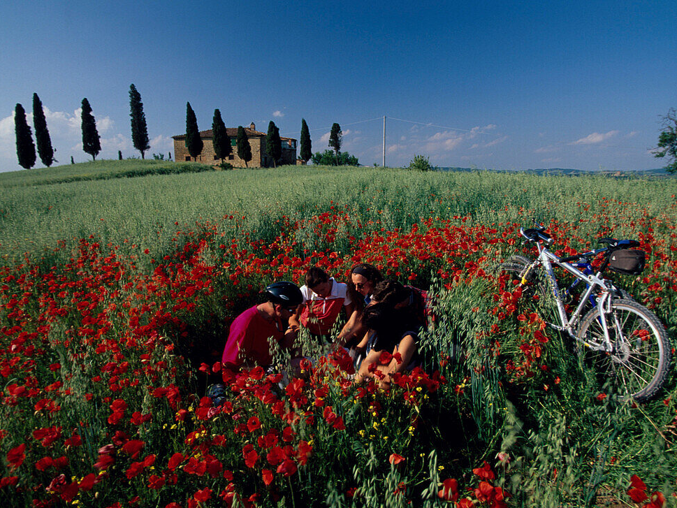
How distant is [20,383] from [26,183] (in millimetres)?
27143

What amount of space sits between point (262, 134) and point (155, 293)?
170 ft

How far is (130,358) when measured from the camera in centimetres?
251

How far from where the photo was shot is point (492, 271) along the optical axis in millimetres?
3147

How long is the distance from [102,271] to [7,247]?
314 cm

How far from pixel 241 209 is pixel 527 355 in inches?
273

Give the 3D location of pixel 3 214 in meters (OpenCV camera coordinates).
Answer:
(-9.92, -1.17, 9.86)

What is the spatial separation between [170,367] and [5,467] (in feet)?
2.60

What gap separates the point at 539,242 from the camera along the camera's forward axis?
128 inches

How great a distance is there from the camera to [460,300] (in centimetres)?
259

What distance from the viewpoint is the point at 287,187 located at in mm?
11516

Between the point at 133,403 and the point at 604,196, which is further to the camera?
the point at 604,196

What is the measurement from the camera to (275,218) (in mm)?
6841

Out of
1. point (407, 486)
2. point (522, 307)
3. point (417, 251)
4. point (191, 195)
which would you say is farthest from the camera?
point (191, 195)

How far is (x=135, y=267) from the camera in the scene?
13.8ft

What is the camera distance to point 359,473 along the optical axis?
155 centimetres

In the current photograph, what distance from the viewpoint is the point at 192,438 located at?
68.1 inches

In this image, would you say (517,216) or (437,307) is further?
(517,216)

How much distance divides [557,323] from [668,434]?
0.94 metres

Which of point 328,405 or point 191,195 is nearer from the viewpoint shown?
point 328,405

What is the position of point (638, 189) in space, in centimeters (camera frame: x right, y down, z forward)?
(789, -171, 813)

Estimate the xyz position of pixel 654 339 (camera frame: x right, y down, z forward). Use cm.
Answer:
(227, 62, 222)

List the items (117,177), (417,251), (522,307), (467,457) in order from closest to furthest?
(467,457) < (522,307) < (417,251) < (117,177)
